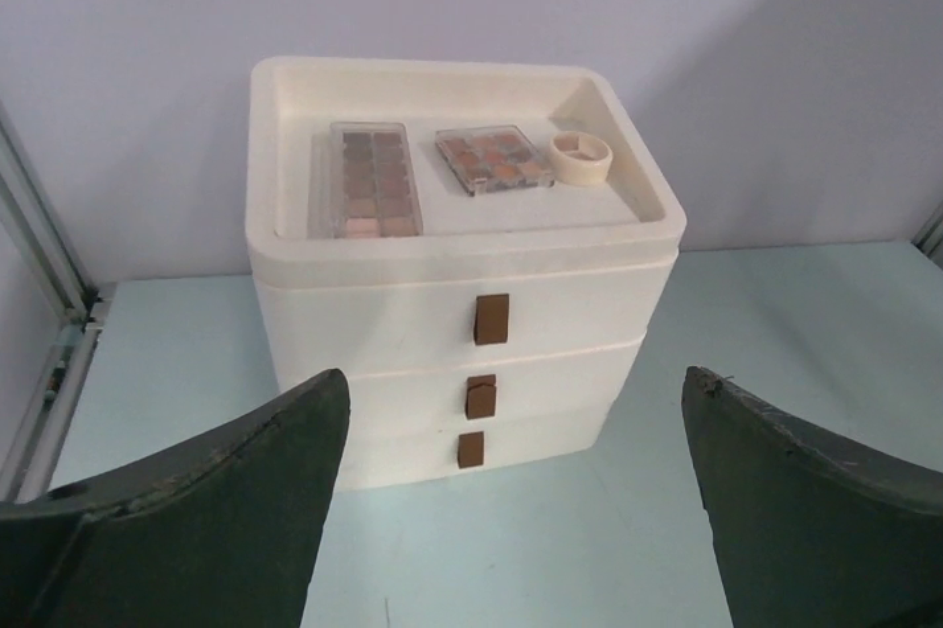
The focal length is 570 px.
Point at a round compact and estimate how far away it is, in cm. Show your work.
Pixel: (578, 155)
Edges: (547, 154), (610, 163)
Size in the image = √((610 - 547)² + (163 - 154)²) = 64 px
Real size ≈ 4.5 cm
Distance = focal length × real size / size in the image = 570 × 4.5 / 64 = 40.1 cm
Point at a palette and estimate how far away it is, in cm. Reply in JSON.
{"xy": [492, 157], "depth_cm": 40.4}
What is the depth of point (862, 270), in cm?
82.4
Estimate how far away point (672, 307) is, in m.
0.70
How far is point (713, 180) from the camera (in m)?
0.73
